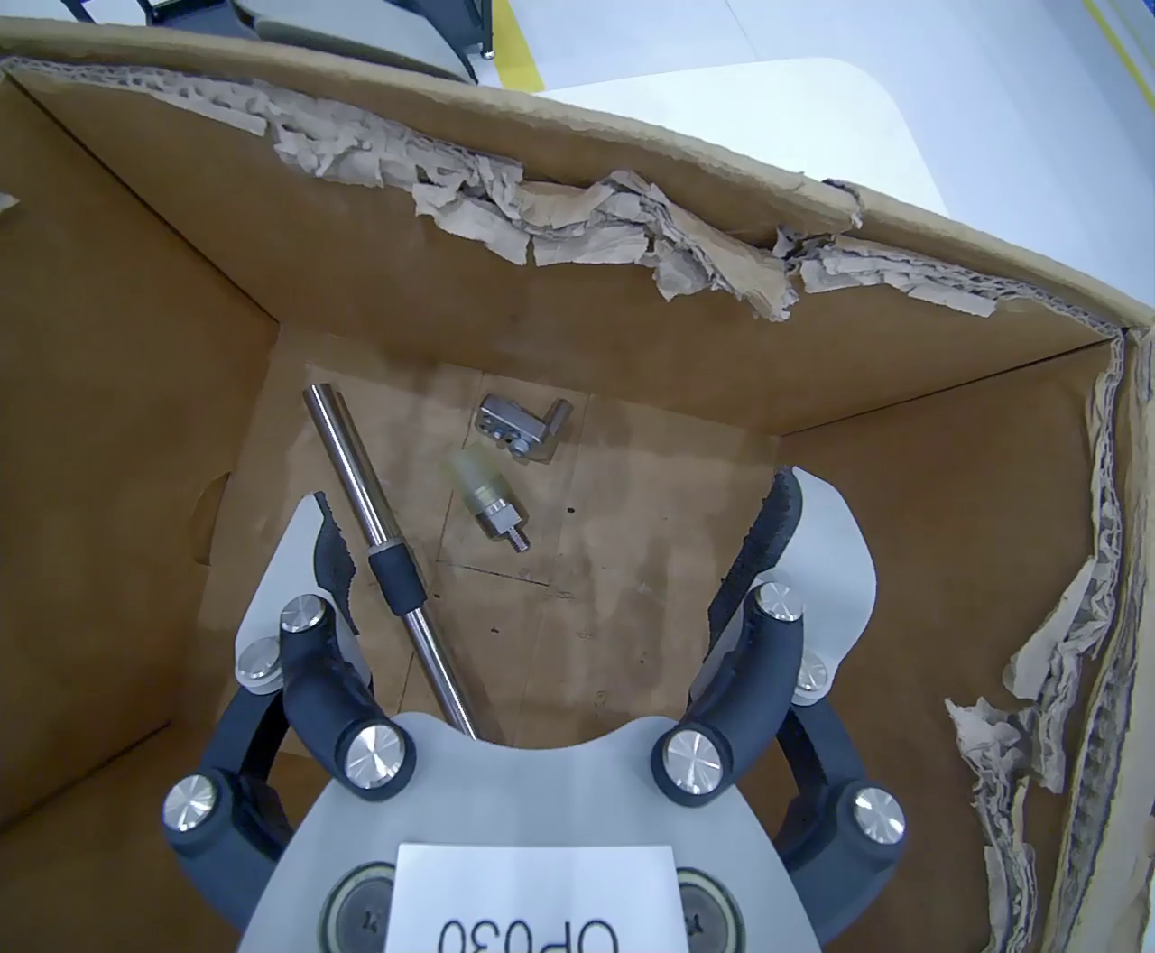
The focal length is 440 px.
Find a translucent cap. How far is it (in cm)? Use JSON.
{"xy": [489, 497], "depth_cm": 21.8}
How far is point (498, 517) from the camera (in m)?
0.217
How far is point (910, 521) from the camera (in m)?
0.154
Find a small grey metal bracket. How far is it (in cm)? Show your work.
Location: (522, 430)
Opposite edges: (475, 424), (559, 432)
Apparent size = sqrt((559 - 475)**2 + (432 - 424)**2) = 84 px
Physical size ~ 4.4 cm
Depth = focal length * physical size / apparent size = 440 * 4.4 / 84 = 23.0 cm
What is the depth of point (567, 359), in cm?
20.4
